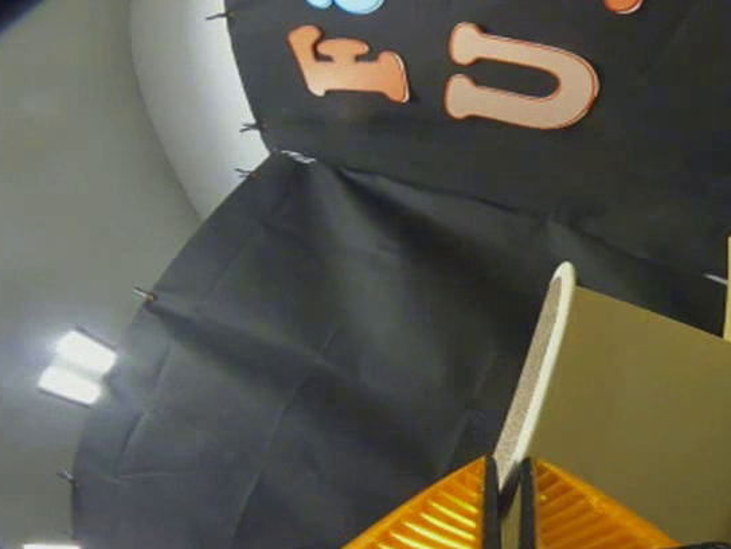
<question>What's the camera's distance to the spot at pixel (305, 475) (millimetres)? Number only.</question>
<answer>775</answer>
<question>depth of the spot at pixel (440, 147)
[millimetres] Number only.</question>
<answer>995</answer>
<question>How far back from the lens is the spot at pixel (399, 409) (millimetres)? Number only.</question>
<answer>833</answer>
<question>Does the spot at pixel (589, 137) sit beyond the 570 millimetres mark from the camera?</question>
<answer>yep</answer>
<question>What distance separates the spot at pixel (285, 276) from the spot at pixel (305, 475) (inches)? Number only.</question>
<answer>19.0</answer>
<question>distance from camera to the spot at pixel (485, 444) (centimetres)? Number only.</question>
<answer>79.9</answer>
